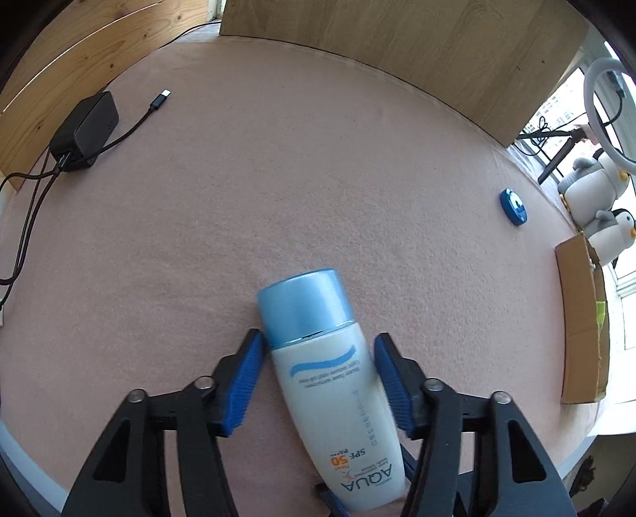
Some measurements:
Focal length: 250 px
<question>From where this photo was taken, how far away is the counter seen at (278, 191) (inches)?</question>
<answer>6.0</answer>
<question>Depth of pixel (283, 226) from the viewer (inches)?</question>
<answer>5.7</answer>
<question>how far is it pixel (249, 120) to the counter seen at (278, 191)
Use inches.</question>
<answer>3.1</answer>
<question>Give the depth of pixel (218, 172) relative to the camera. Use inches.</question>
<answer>5.7</answer>
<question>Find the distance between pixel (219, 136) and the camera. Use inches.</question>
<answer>6.1</answer>
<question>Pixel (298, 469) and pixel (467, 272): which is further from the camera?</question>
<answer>pixel (467, 272)</answer>
